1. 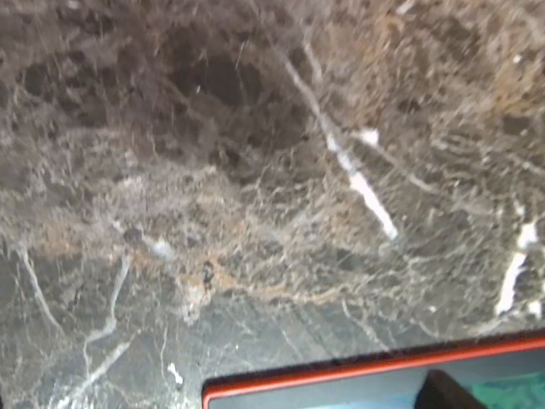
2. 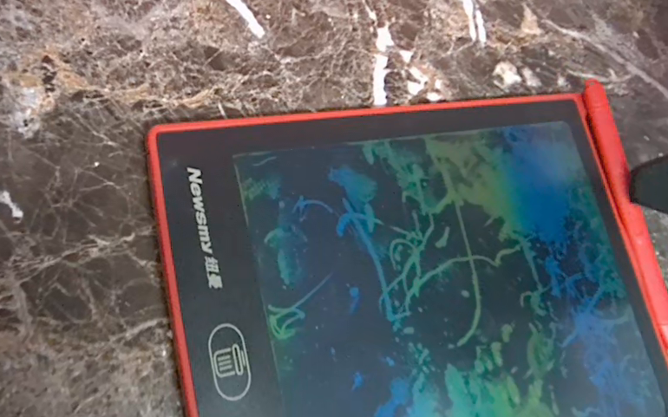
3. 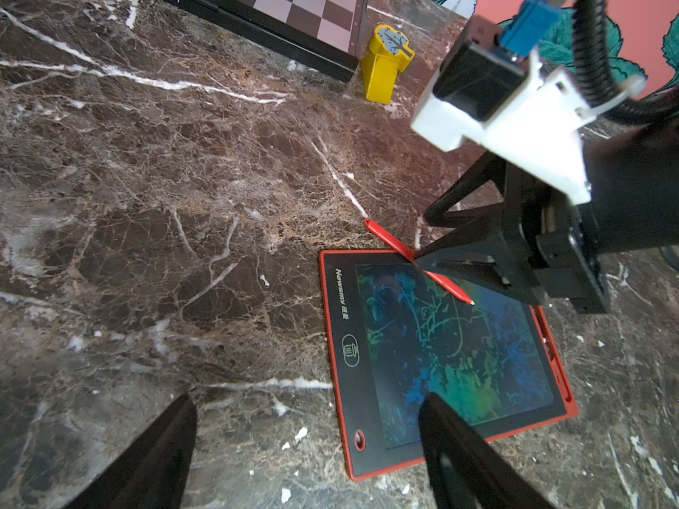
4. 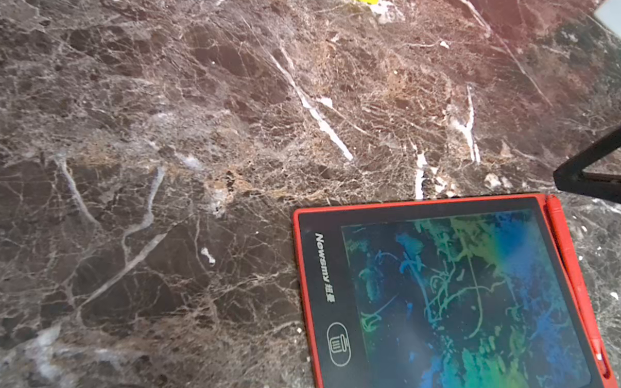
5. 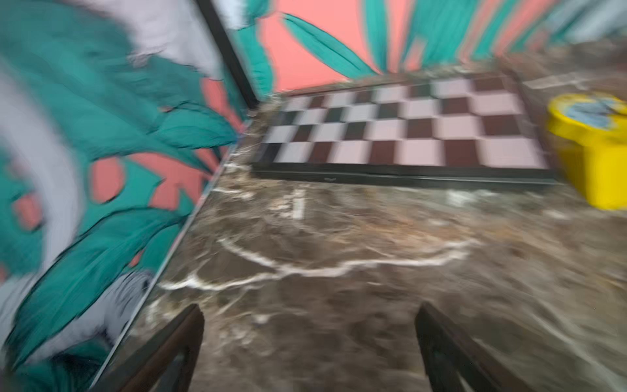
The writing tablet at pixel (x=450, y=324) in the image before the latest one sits 8.0 inches from the camera.
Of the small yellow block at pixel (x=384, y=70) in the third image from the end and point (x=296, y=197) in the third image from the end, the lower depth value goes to point (x=296, y=197) in the third image from the end.
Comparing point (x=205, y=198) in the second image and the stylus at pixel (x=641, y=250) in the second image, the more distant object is the stylus at pixel (x=641, y=250) in the second image.
